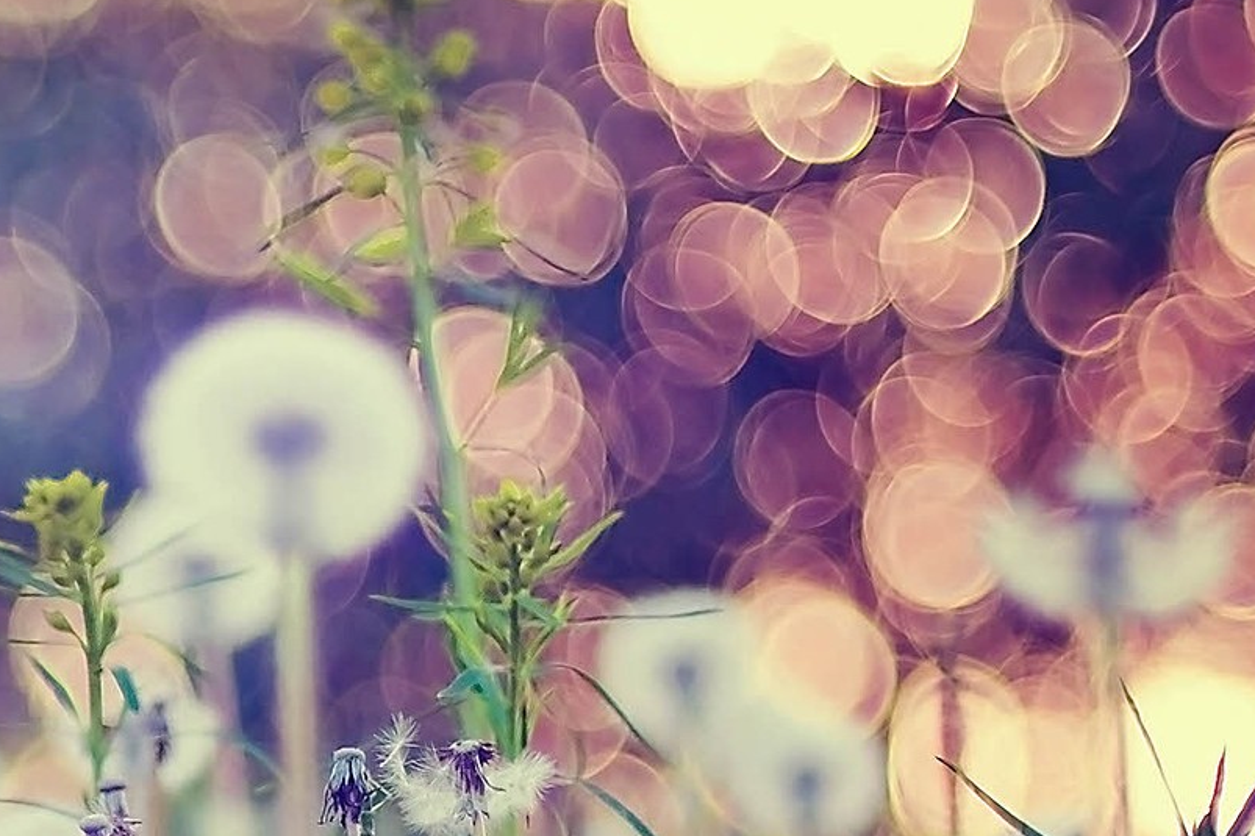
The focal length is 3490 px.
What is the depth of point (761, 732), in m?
0.779
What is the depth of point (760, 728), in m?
0.780
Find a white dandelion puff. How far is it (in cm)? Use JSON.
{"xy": [288, 432], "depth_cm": 59.8}
